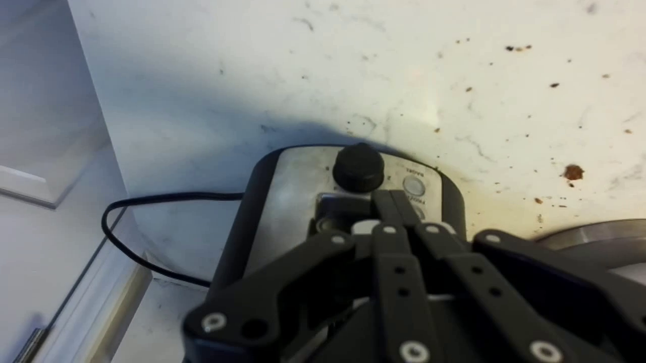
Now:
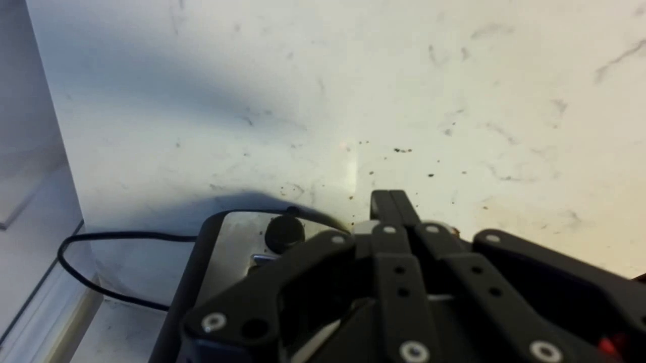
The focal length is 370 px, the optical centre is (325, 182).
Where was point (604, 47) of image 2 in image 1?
out of view
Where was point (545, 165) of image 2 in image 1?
out of view
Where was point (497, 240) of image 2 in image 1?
on the gripper
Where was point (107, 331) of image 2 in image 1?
[157, 311]
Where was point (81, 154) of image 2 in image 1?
[113, 95]
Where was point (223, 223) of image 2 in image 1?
[278, 162]
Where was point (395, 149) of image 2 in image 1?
[507, 47]
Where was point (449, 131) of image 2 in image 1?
[595, 7]
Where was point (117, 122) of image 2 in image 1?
[149, 46]
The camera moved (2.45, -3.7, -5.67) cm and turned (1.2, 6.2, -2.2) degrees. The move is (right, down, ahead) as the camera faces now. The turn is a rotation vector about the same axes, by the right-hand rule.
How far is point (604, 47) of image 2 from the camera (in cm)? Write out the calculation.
Match in image 1: out of view, so can't triangulate
Estimated depth ≈ 18.3 cm
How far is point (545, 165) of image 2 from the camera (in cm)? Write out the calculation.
Match in image 1: out of view, so can't triangulate
Estimated depth ≈ 24.3 cm
